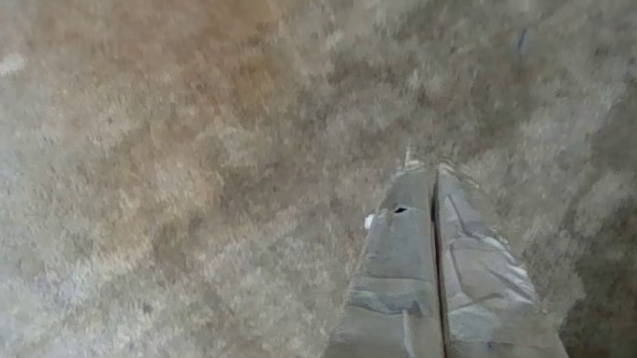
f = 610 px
Tell me the distance from the camera to the spot at pixel (443, 52). Give it in millimeters. 530 millimeters or so.
Can you tell how far the spot at pixel (135, 92) is from the camera? Give it in millimeters. Roughly 563 millimeters.
Looking at this photo, what's the depth of the spot at pixel (209, 281)? Give it in millimeters. Close to 558 millimeters.
What's the distance from my viewpoint to the spot at pixel (540, 21)? Give it in millimeters. Its depth is about 519 millimeters.
How far away does the spot at pixel (554, 121) sit from the point where this was shot? Give it in millimeters. I'd say 520 millimeters.
